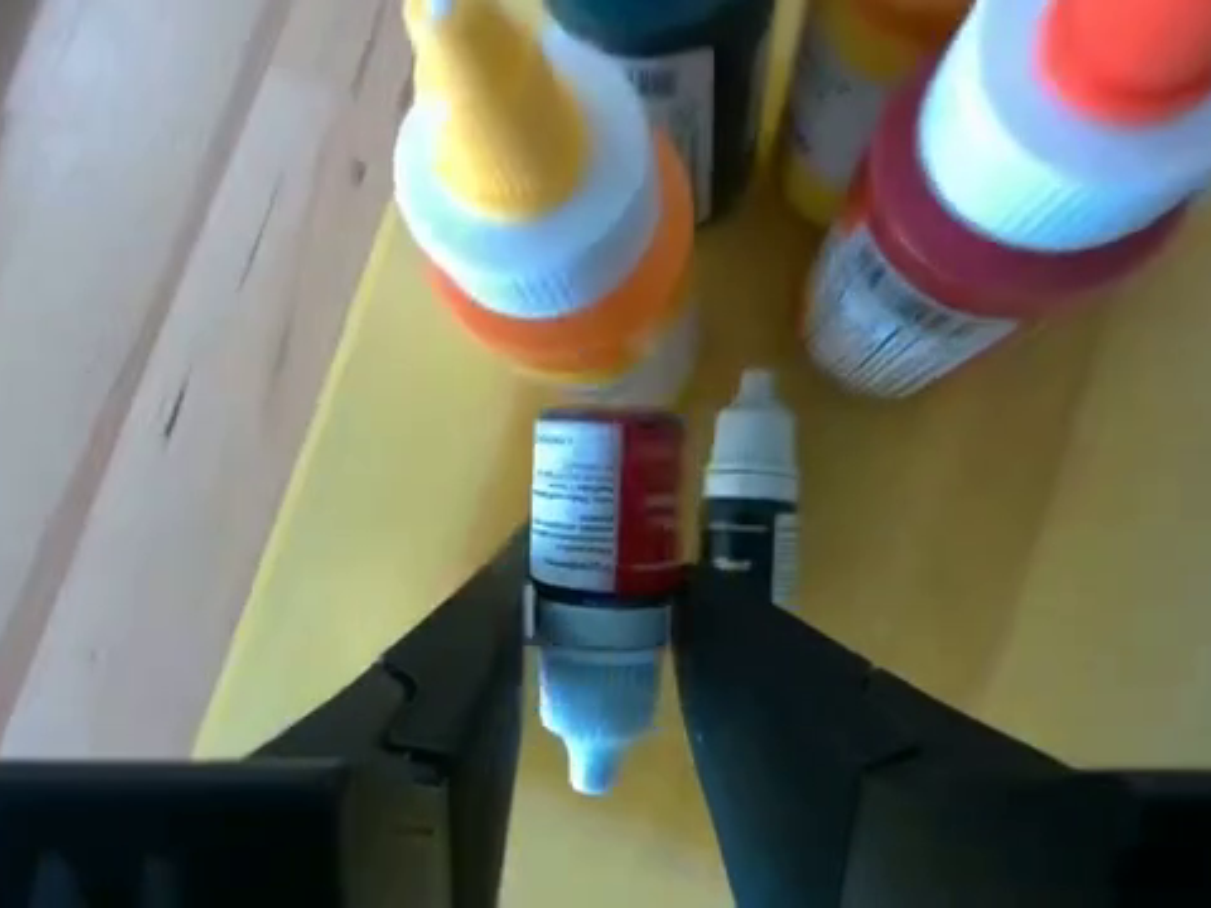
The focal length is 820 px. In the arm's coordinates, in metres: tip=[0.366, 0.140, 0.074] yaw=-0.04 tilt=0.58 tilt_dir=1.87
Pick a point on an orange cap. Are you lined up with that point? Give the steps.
Orange cap: at (1154, 51)
Going straight down, the gripper lands at: (612, 604)
Error right in the image ≈ 0.049 m
Error up in the image ≈ 0.043 m
Image right, in the arm's axes = (cos(yaw), sin(yaw)) = (cos(-0.04), sin(-0.04)) = (0.999, -0.040)
Image up, in the arm's axes = (-sin(yaw), cos(yaw)) = (0.040, 0.999)
Move = error right · image right + error up · image up = 0.049 · (0.999, -0.040) + 0.043 · (0.040, 0.999) = (0.051, 0.041) m
Goal = tip + move = (0.366, 0.140) + (0.051, 0.041) = (0.417, 0.181) m
Distance to move = √(0.051² + 0.041²) = 0.065 m
Lined up (within 0.02 m)? 0.065 ≥ 0.02, so no
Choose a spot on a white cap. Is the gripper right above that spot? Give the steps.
White cap: at (599, 677)
Going straight down, the gripper lands at: (612, 604)
Error right in the image ≈ -0.001 m
Error up in the image ≈ -0.009 m
Image right, in the arm's axes = (cos(yaw), sin(yaw)) = (cos(-0.04), sin(-0.04)) = (0.999, -0.040)
Image up, in the arm's axes = (-sin(yaw), cos(yaw)) = (0.040, 0.999)
Move = error right · image right + error up · image up = -0.001 · (0.999, -0.040) + (-0.009) · (0.040, 0.999) = (-0.001, -0.009) m
Goal = tip + move = (0.366, 0.140) + (-0.001, -0.009) = (0.365, 0.131) m
Distance to move = √((-0.001)² + (-0.009)²) = 0.009 m
Lined up (within 0.02 m)? 0.009 < 0.02, so yes
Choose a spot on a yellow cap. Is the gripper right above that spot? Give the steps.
Yellow cap: at (538, 187)
Going straight down, the gripper lands at: (612, 604)
Error right in the image ≈ -0.003 m
Error up in the image ≈ 0.040 m
Image right, in the arm's axes = (cos(yaw), sin(yaw)) = (cos(-0.04), sin(-0.04)) = (0.999, -0.040)
Image up, in the arm's axes = (-sin(yaw), cos(yaw)) = (0.040, 0.999)
Move = error right · image right + error up · image up = -0.003 · (0.999, -0.040) + 0.040 · (0.040, 0.999) = (-0.001, 0.040) m
Goal = tip + move = (0.366, 0.140) + (-0.001, 0.040) = (0.365, 0.180) m
Distance to move = √((-0.001)² + 0.040²) = 0.040 m
Lined up (within 0.02 m)? 0.040 ≥ 0.02, so no
